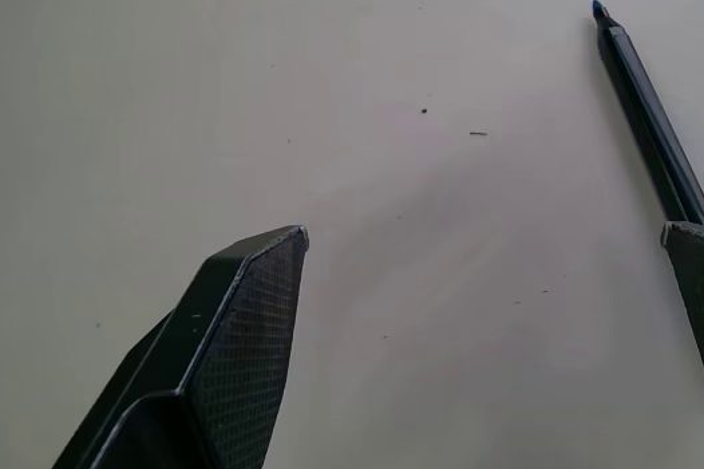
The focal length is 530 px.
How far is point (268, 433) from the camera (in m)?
0.08
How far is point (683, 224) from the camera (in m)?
0.10
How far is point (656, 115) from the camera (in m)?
0.16
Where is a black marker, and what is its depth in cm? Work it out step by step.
Pixel: (679, 190)
Endpoints: (631, 124), (662, 110)
Size in pixels = √((662 − 631)² + (124 − 110)²) = 34 px
Physical size ≈ 1.0 cm
Depth = focal length × physical size ÷ size in pixels = 530 × 1.0 ÷ 34 = 15.6 cm
